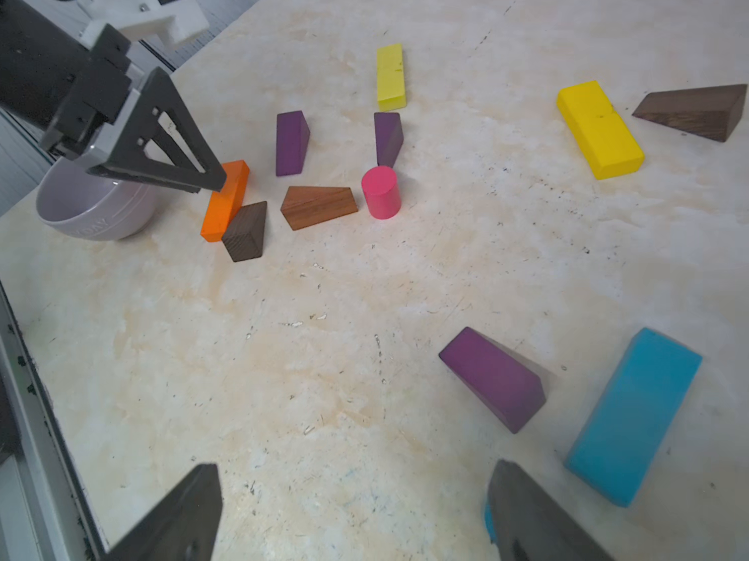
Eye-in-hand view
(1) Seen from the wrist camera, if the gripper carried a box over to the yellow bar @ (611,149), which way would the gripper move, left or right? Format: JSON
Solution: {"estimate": "right"}
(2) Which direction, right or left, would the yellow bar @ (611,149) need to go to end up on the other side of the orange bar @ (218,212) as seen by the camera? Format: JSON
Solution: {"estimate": "left"}
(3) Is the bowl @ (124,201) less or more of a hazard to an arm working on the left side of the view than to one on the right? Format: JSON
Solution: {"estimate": "more"}
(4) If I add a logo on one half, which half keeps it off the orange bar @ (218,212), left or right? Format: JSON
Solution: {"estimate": "right"}
